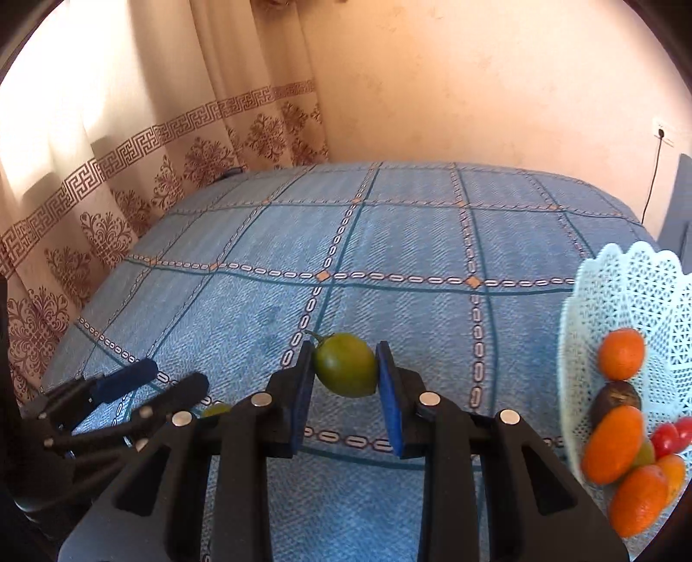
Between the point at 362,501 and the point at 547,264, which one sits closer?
the point at 362,501

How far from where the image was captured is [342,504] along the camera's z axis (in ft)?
0.341

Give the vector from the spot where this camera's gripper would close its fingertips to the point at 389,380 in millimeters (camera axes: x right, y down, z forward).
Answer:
(15, -2, -40)

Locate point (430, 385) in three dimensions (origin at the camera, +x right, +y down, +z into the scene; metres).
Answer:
(0.052, 0.061, 0.145)

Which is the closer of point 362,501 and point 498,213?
point 362,501

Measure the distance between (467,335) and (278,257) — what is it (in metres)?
0.187

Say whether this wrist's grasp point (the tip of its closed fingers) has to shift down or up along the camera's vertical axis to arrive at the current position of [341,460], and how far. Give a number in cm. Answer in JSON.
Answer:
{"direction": "down", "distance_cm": 6.2}

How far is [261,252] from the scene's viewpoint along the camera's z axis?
0.877 feet

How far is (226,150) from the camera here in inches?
20.61

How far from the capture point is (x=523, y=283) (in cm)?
18.2

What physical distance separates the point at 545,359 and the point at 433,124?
0.945m

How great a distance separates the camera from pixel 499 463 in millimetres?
50

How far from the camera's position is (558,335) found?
141 mm

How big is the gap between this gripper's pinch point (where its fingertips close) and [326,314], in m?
0.074

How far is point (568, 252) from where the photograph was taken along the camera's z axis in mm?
189

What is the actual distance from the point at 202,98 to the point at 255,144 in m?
0.230

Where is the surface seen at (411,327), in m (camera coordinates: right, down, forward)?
(0.047, 0.031, 0.180)

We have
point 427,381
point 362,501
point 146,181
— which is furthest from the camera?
point 146,181

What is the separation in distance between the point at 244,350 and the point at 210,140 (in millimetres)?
538

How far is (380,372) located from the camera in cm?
10.6

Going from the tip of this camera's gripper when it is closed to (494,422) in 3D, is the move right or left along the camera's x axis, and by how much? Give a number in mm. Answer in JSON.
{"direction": "right", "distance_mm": 45}

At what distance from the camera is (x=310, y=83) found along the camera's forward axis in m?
0.776

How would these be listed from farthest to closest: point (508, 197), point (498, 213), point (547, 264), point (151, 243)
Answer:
point (151, 243)
point (508, 197)
point (498, 213)
point (547, 264)

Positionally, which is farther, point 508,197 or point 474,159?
point 474,159

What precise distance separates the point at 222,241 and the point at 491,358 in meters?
0.299

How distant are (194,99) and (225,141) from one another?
0.136 m

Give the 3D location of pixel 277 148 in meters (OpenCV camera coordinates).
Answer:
(-0.184, -0.377, 0.657)
